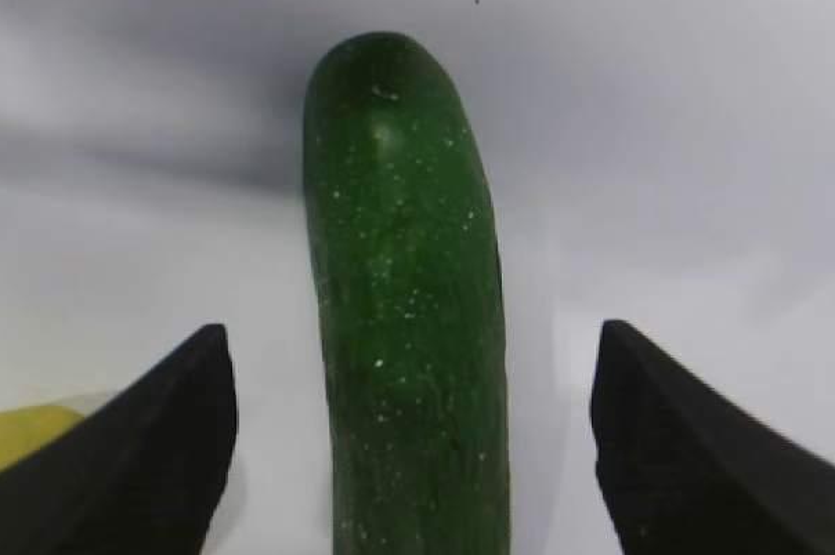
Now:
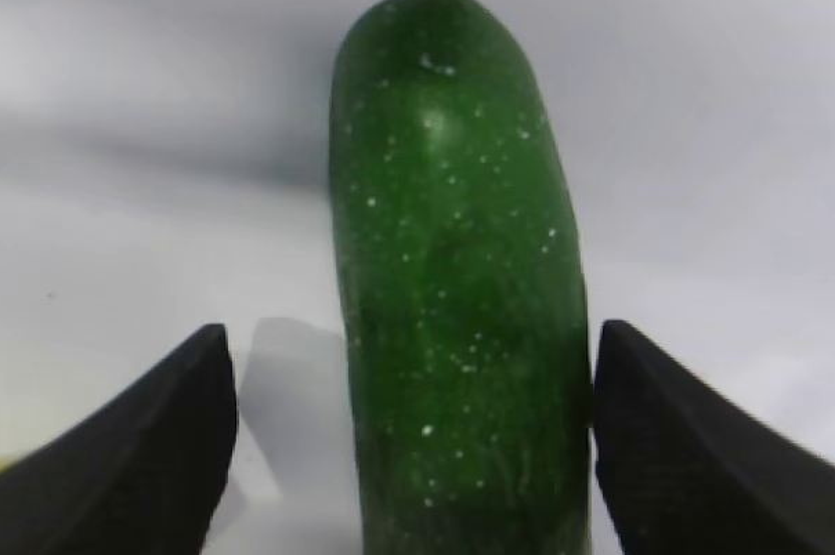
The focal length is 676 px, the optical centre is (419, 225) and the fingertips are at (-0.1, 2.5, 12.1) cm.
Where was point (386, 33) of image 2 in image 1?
[346, 68]
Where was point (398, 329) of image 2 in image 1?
[357, 289]
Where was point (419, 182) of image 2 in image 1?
[372, 179]
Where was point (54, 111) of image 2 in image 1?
[68, 126]
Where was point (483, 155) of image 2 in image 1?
[418, 158]
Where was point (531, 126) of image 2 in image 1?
[455, 136]
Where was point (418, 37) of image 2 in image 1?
[370, 72]
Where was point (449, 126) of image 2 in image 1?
[394, 137]
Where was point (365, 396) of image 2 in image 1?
[332, 349]
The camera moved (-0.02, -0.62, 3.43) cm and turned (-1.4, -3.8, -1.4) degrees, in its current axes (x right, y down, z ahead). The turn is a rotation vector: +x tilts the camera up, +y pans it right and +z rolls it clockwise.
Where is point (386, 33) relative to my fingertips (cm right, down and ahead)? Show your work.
Same point in image 1: (346, 68)
Lens distortion: small
Corrected for the turn = (346, 68) rotated by (1.4, 3.8, 1.4) degrees = (395, 50)
Disparity in y = 50 − 33 = 17 px
Pixels from centre = 50 − 225 = -175 px
Depth = (focal length × move down − pixels from centre × move ahead) ÷ disparity = (676 × (-0.62) − (-175) × 3.43) ÷ 17 = (-419.12 − (-600.25)) ÷ 17 = 181.13 ÷ 17 = 10.7 cm
Right of the camera = (x − centre x) × depth ÷ focal length = (386 − 419) × 10.7 ÷ 676 = -0.5 cm
Down from the camera = (y − centre y) × depth ÷ focal length = (33 − 225) × 10.7 ÷ 676 = -3.0 cm
From the fingertips = (right, down, depth) − fingertips = (-0.5, -3.0, 10.7) − (-0.1, 2.5, 12.1) = (-0.4, -5.5, -1.4) cm
Between the fingers? no
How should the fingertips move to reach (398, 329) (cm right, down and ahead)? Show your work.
Same point in image 1: (357, 289)
Lens distortion: small
Corrected for the turn = (357, 289) rotated by (1.4, 3.8, 1.4) degrees = (401, 271)
Disparity in y = 271 − 329 = -58 px
Pixels from centre = 271 − 225 = 46 px
Depth = (focal length × move down − pixels from centre × move ahead) ÷ disparity = (676 × (-0.62) − 46 × 3.43) ÷ (-58) = (-419.12 − 157.78) ÷ (-58) = -576.9 ÷ (-58) = 9.9 cm
Right of the camera = (x − centre x) × depth ÷ focal length = (398 − 419) × 9.9 ÷ 676 = -0.3 cm
Down from the camera = (y − centre y) × depth ÷ focal length = (329 − 225) × 9.9 ÷ 676 = 1.5 cm
From the fingertips = (right, down, depth) − fingertips = (-0.3, 1.5, 9.9) − (-0.1, 2.5, 12.1) = (-0.2, -1.0, -2.2) cm
Between the fingers? no
